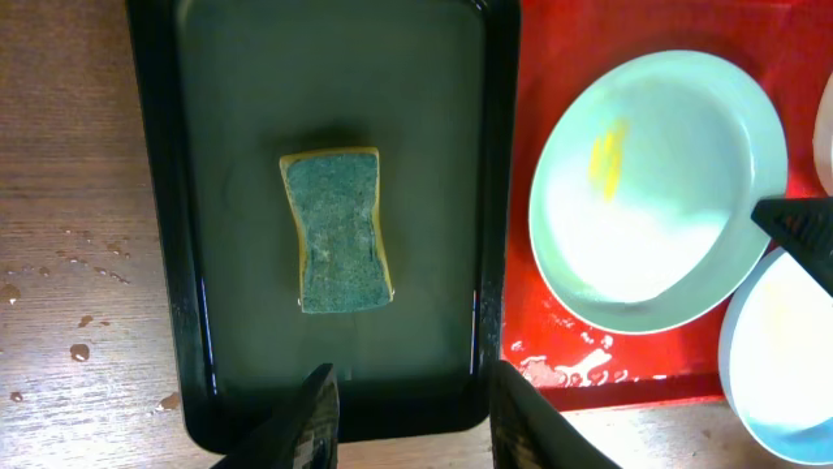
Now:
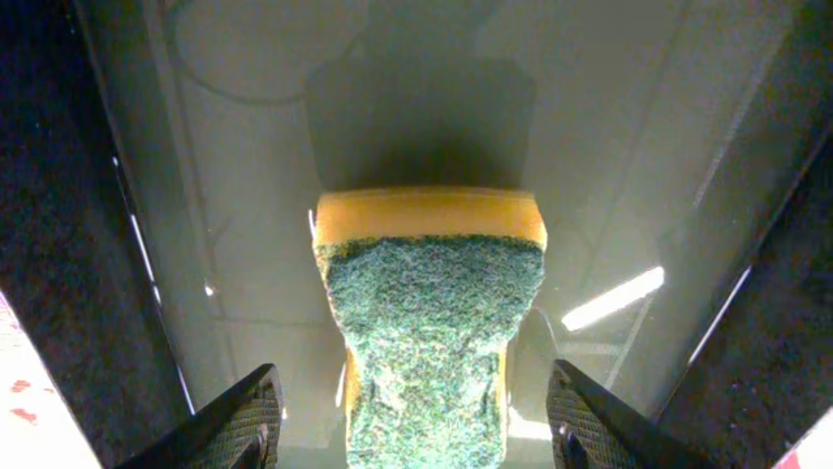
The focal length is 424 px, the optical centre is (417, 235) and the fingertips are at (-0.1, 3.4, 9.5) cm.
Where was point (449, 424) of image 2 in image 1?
[353, 261]
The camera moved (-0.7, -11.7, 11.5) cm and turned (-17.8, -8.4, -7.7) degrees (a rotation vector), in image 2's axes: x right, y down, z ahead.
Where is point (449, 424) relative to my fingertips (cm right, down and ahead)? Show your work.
In image 1: (353, 261)
Lens distortion: small
Corrected for the turn = (353, 261) rotated by (17.8, 8.4, 7.7) degrees = (421, 123)
Parallax in y = 123 − 424 = -301 px
Pixels from centre = 123 − 235 = -112 px
Depth = (focal length × move down − pixels from centre × move ahead) / parallax = (424 × (-11.7) − (-112) × 11.5) / (-301) = (-4960.8 − (-1288)) / (-301) = -3672.8 / (-301) = 12.2 cm
Right of the camera = (x − centre x) × depth / focal length = (449 − 417) × 12.2 / 424 = 0.9 cm
Down from the camera = (y − centre y) × depth / focal length = (424 − 235) × 12.2 / 424 = 5.4 cm
From the fingertips = (right, down, depth) − fingertips = (0.9, 5.4, 12.2) − (-0.1, 3.4, 9.5) = (1.0, 2.0, 2.7) cm
Between the fingers? no
